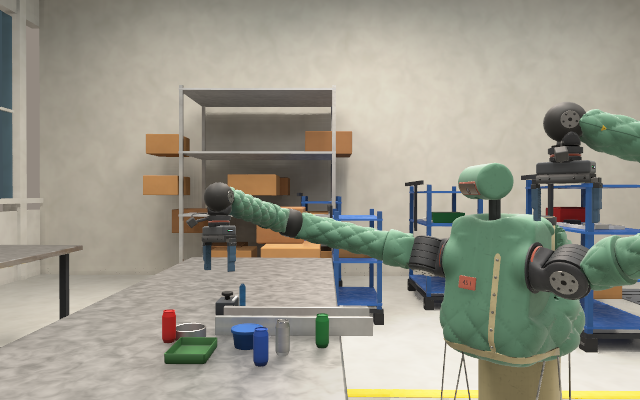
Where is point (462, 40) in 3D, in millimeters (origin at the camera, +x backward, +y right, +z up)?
(-8046, 2393, 2679)

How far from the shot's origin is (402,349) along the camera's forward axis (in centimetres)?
426.2

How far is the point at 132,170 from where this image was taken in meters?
8.127

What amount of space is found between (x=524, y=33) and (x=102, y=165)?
745.6 centimetres

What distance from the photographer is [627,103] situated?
26.345 feet

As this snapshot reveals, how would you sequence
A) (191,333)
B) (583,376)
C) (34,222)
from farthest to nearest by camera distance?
(34,222)
(583,376)
(191,333)

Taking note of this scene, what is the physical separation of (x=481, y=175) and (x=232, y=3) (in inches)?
299.61

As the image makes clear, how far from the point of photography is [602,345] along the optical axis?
4.394 m

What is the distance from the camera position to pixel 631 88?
802.6 cm

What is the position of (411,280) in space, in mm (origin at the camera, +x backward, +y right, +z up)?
(-6801, 1299, -1143)

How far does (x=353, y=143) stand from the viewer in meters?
8.084

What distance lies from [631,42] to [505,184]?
8.423 m

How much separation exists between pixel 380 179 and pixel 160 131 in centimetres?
381.1

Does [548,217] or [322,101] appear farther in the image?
[322,101]

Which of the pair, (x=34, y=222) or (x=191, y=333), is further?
(x=34, y=222)

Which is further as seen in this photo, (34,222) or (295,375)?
(34,222)

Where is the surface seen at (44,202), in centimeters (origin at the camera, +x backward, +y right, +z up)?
(-814.8, -468.6, -4.3)

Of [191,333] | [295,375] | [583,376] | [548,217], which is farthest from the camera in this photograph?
[583,376]

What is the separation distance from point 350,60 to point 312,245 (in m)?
3.951

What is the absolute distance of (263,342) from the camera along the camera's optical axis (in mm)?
1238

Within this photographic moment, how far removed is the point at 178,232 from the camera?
288.72 inches

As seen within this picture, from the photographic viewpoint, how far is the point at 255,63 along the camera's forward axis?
808.5cm

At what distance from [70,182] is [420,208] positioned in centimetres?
595.2
